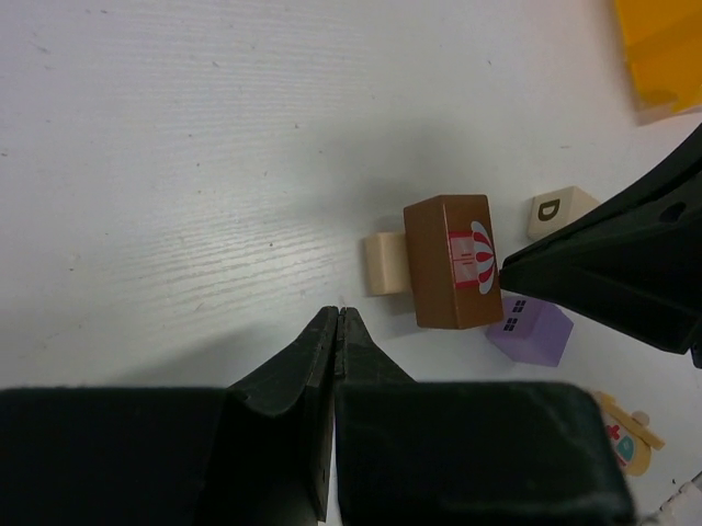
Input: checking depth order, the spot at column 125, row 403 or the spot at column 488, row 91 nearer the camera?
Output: spot at column 125, row 403
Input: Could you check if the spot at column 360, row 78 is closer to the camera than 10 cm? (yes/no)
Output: no
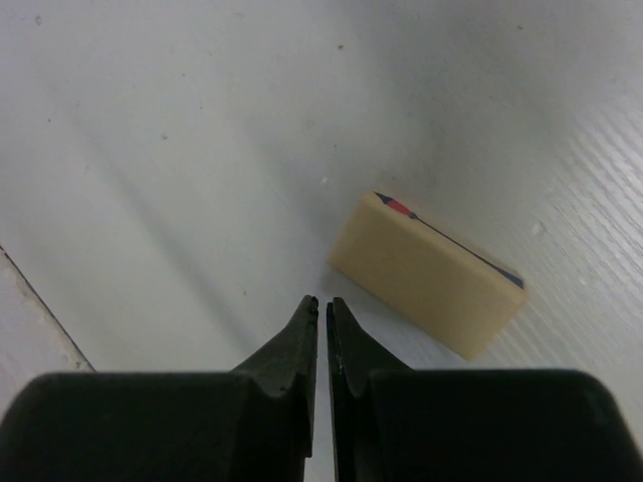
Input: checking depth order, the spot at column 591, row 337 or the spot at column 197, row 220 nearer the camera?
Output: spot at column 591, row 337
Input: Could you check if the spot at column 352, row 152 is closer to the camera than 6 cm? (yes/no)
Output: no
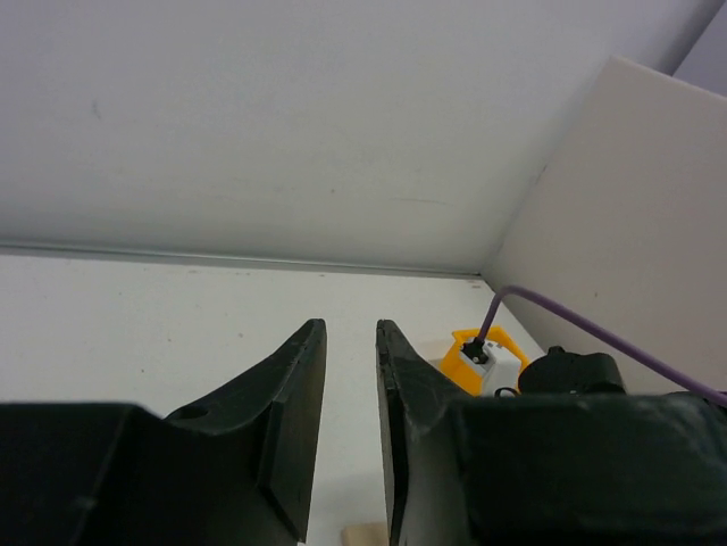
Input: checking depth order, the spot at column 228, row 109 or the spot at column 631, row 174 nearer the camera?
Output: spot at column 228, row 109
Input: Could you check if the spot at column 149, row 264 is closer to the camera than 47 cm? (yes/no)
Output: no
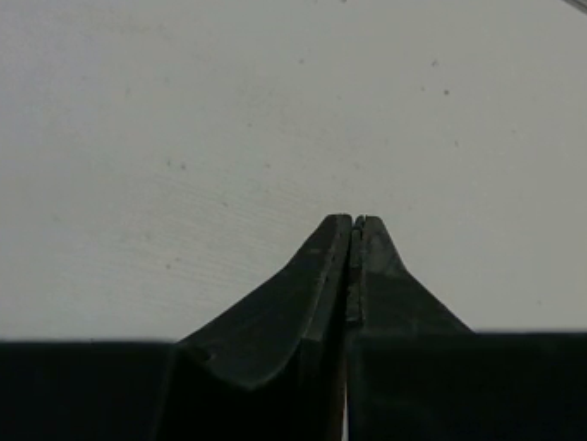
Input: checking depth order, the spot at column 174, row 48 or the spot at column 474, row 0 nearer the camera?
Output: spot at column 174, row 48
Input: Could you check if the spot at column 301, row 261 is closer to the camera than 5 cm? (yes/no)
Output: no
